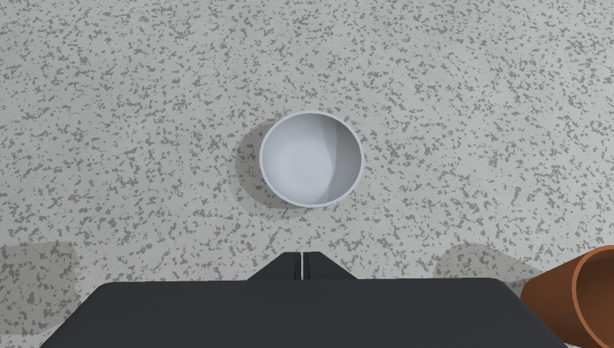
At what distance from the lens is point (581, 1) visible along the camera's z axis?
497 millimetres

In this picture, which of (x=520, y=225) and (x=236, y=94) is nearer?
(x=520, y=225)

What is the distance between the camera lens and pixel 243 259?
0.37 metres

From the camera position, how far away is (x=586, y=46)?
472 mm

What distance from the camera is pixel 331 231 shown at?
38.5 cm

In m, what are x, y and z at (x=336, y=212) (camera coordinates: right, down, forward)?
(0.029, 0.037, 0.391)

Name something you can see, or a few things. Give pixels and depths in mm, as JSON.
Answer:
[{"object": "cup", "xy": [591, 295], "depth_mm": 351}, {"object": "bowl", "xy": [311, 159], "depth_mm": 406}]

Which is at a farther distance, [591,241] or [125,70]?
[125,70]

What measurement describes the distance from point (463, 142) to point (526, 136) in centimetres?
7.0

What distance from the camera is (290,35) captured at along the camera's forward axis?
464mm

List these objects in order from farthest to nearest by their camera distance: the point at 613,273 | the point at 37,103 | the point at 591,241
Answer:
the point at 37,103
the point at 591,241
the point at 613,273

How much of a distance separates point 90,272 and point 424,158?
13.47 inches

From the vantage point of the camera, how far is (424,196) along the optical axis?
40.0cm

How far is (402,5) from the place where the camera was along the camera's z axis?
19.11 inches

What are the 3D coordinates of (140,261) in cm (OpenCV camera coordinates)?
(-15.4, 8.1, 36.9)

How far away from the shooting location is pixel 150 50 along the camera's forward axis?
45.1 cm

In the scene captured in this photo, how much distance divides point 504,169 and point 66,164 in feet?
1.47

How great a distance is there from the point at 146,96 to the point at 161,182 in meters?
0.10
